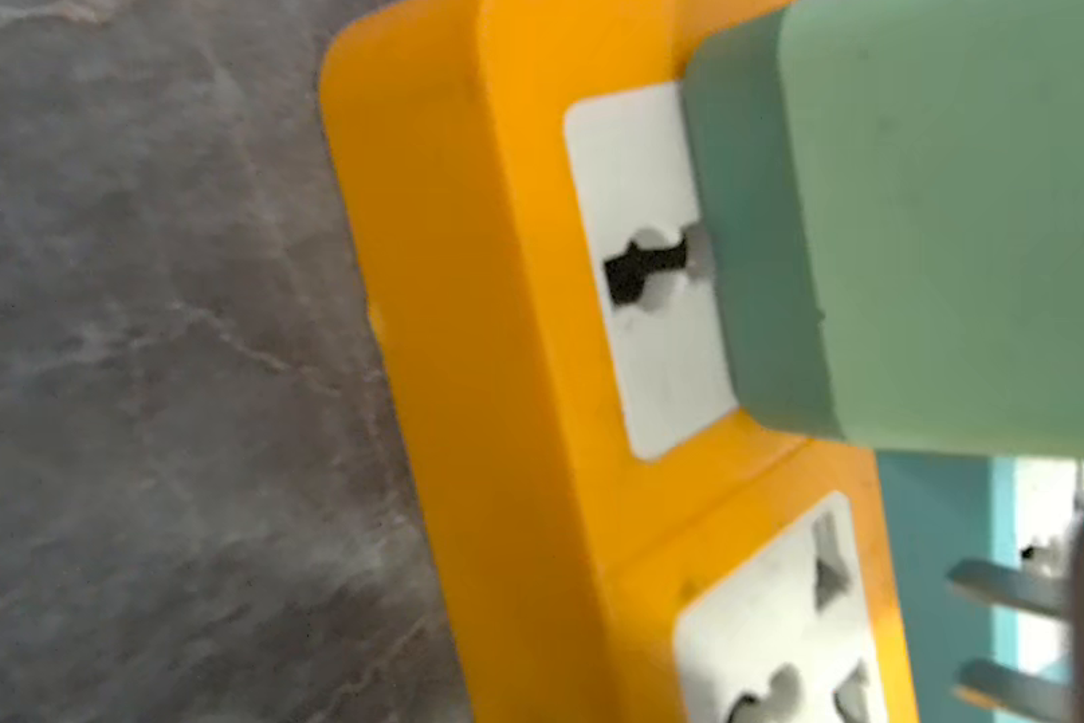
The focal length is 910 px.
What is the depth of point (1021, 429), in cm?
7.6
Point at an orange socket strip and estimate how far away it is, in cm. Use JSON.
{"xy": [582, 538], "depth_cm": 8.6}
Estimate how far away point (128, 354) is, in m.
0.087
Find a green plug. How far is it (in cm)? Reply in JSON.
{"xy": [985, 142], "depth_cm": 7.2}
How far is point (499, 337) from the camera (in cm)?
8.7
